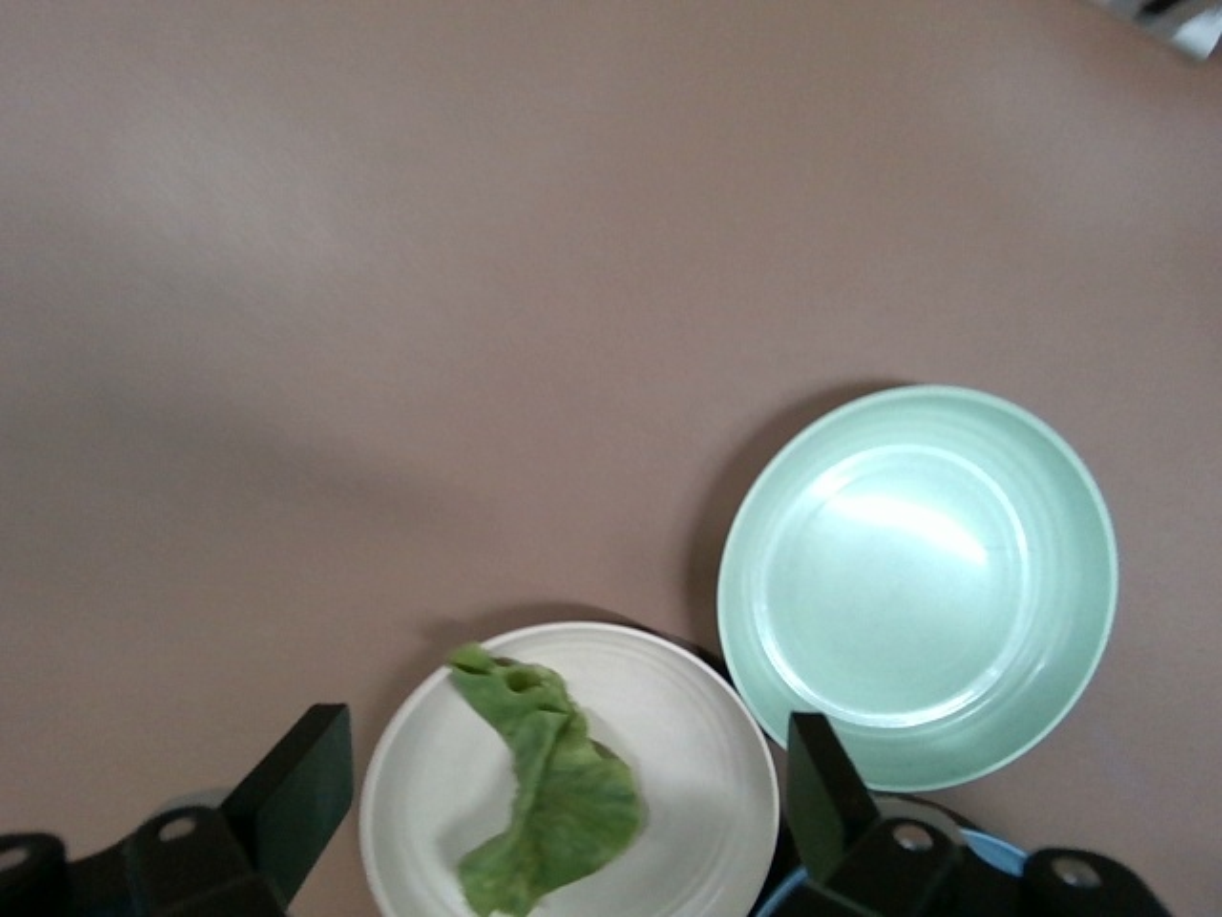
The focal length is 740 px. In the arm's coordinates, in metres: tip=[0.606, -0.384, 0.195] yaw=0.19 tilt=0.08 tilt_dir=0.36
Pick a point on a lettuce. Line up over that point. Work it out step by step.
Lettuce: at (579, 812)
Spot straight below the gripper: (563, 563)
Offset right in the image ≈ 0.004 m
Offset up in the image ≈ -0.115 m
Image right, in the arm's axes = (cos(yaw), sin(yaw)) = (cos(0.19), sin(0.19)) = (0.982, 0.189)
Image up, in the arm's axes = (-sin(yaw), cos(yaw)) = (-0.189, 0.982)
Move = offset right × image right + offset up × image up = 0.004 × (0.982, 0.189) + (-0.115) × (-0.189, 0.982) = (0.026, -0.112) m
Goal = tip + move = (0.606, -0.384) + (0.026, -0.112) = (0.632, -0.496) m
Length of the move = √(0.026² + (-0.112)²) = 0.115 m
Already lined up (within 0.02 m)? 0.115 ≥ 0.02, so no
